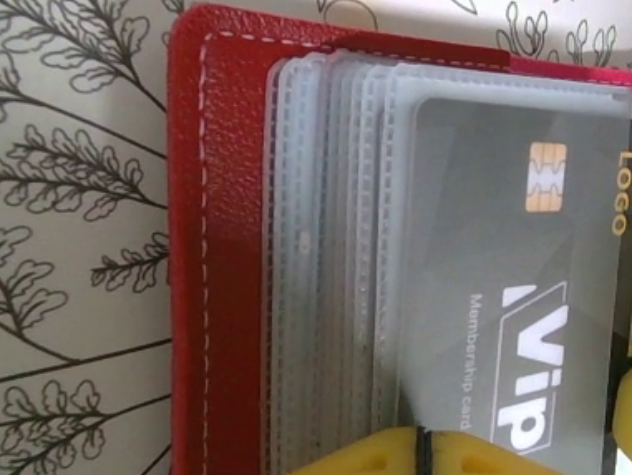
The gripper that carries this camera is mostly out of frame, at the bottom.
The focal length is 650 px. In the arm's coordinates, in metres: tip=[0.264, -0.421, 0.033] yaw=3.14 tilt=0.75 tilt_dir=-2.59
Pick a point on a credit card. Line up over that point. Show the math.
Credit card: at (521, 278)
Where the gripper would land: (360, 429)
Error right in the image ≈ 0.020 m
Error up in the image ≈ 0.025 m
Image right, in the arm's axes = (cos(yaw), sin(yaw)) = (cos(3.14), sin(3.14)) = (-1.000, 0.002)
Image up, in the arm's axes = (-sin(yaw), cos(yaw)) = (-0.002, -1.000)
Move = error right · image right + error up · image up = 0.020 · (-1.000, 0.002) + 0.025 · (-0.002, -1.000) = (-0.020, -0.025) m
Goal = tip + move = (0.264, -0.421) + (-0.020, -0.025) = (0.244, -0.446) m
Length of the move = √((-0.020)² + (-0.025)²) = 0.032 m
Already lined up (within 0.02 m)? 0.032 ≥ 0.02, so no
